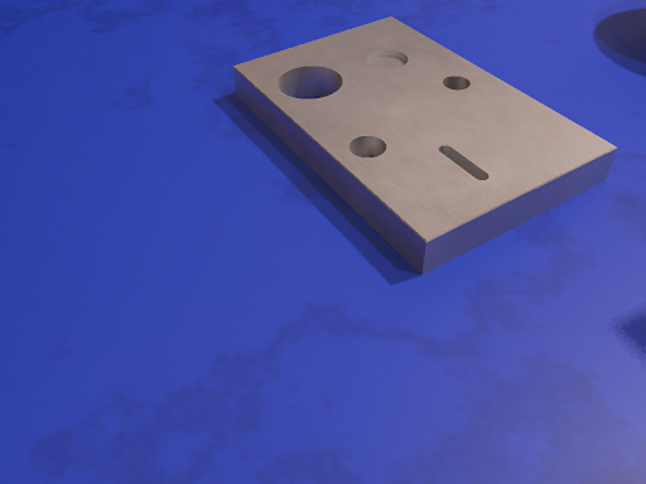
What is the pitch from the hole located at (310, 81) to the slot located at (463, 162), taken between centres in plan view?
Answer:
approx. 9.2 cm
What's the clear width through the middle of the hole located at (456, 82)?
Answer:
approx. 1.3 cm
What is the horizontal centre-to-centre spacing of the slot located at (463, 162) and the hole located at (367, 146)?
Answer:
approx. 4.0 cm
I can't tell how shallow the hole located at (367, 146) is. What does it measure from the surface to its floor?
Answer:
approx. 1.0 cm
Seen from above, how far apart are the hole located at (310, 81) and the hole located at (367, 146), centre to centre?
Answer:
approx. 6.0 cm
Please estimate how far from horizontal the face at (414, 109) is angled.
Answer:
approx. 0 degrees
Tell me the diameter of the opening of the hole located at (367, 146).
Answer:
approx. 1.6 cm
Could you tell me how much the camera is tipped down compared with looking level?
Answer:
approx. 44 degrees
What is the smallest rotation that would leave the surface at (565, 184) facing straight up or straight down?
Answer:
approx. 90 degrees
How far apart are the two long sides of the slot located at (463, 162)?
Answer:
approx. 0.6 cm
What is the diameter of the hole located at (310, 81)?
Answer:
approx. 3.2 cm
